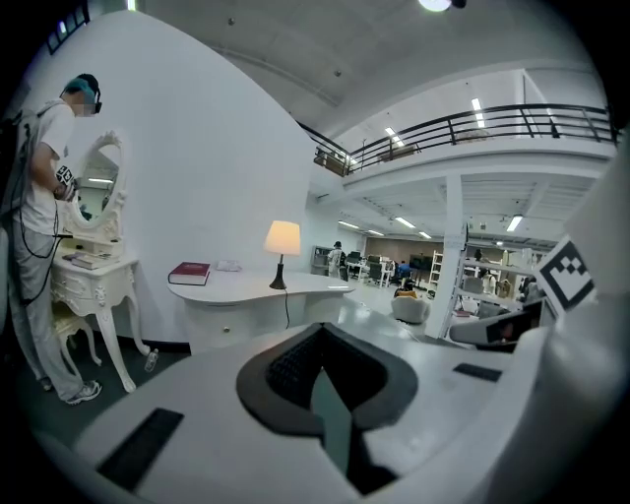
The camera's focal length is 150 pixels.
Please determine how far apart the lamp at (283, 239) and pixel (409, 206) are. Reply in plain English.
The real-world distance between the lamp at (283, 239) and pixel (409, 206) is approximately 4.27 metres.

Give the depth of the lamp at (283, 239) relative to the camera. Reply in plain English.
Along the camera's viewing axis, the lamp at (283, 239) is 0.73 metres out.

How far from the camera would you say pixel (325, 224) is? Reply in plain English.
The image puts pixel (325, 224) at a depth of 4.82 metres.

